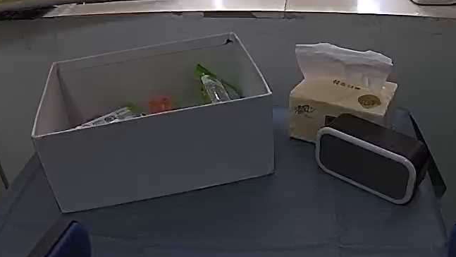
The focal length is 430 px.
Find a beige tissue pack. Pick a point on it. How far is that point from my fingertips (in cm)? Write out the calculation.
Where the fingertips would meet: pixel (269, 216), depth ~ 12.9 cm
Beige tissue pack: pixel (341, 79), depth ~ 58.7 cm
Forward = object depth - fingertip depth = 58.7 - 12.9 = 45.8 cm
Right of the fingertips ~ 10.3 cm
Down from the fingertips ~ -6.1 cm
Distance = sqrt(forward**2 + right**2 + down**2) = sqrt(45.8**2 + 10.3**2 + (-6.1)**2) = 47.3 cm
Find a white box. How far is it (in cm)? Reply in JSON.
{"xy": [200, 146], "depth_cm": 49.5}
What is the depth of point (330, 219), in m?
0.49
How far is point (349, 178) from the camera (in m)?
0.54
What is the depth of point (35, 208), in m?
0.50
